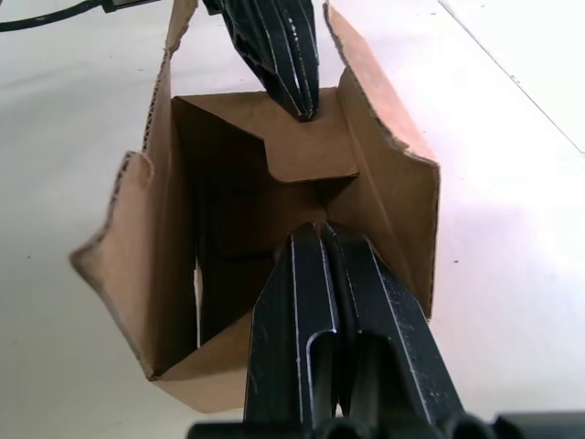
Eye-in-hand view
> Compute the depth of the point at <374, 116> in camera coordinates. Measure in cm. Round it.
Around 8 centimeters.
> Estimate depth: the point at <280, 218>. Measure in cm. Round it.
Around 14 centimeters.
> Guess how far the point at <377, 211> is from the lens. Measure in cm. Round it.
Around 9 centimeters.
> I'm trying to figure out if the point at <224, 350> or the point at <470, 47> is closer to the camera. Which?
The point at <224, 350>.
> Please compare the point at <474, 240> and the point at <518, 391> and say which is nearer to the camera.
The point at <518, 391>.
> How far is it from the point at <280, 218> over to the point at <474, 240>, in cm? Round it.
Around 9 centimeters.
